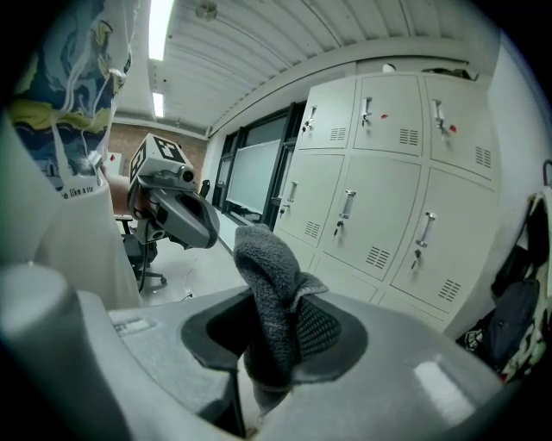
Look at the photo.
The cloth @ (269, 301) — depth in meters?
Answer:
0.08 meters
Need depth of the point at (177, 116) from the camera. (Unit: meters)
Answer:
2.82 meters
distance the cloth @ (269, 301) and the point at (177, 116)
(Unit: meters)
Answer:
5.31 meters
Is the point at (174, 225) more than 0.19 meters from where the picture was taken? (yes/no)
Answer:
No
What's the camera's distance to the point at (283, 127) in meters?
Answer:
2.07 meters
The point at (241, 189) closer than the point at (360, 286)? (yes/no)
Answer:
No
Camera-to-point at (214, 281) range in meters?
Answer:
1.41 meters
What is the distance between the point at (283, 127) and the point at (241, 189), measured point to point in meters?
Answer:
1.55 meters
